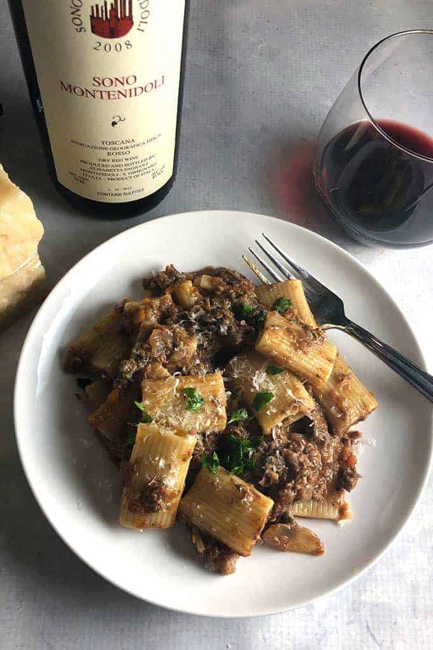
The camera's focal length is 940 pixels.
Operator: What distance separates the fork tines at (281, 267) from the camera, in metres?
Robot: 0.549 m
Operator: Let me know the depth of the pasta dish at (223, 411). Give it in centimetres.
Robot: 46.9 cm
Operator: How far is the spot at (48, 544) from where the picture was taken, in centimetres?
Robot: 50.4 cm
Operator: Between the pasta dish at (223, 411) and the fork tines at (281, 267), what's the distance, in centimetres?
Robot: 11.6 cm
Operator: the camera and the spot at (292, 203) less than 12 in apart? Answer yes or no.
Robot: No
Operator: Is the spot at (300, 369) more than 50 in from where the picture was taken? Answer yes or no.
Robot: No
